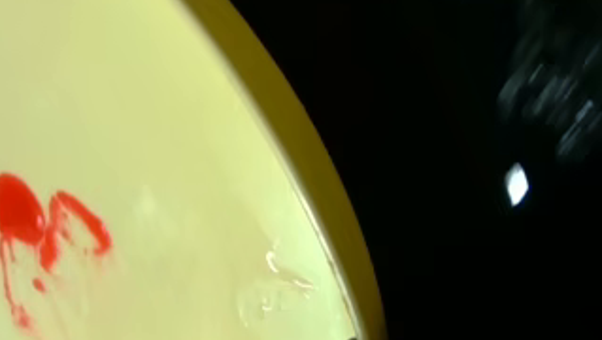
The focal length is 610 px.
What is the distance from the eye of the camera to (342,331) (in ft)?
0.318

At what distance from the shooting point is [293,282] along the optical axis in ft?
0.328

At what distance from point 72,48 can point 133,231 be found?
0.034 metres

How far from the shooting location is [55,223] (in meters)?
0.129

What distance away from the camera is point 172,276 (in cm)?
11.7

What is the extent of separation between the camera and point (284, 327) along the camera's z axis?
0.344 ft

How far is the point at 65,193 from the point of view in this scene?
0.407 feet

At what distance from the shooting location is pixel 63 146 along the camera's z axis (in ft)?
0.392

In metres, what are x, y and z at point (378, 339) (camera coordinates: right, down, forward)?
(0.011, 0.023, 0.082)

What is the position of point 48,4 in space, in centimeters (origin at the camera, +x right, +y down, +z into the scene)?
(-4.3, -2.9, 11.0)

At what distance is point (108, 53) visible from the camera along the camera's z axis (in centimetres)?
10.7

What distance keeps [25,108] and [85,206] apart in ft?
0.071

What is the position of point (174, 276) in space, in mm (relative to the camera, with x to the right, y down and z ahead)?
(-23, 20, 117)

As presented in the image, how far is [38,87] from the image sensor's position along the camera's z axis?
118mm
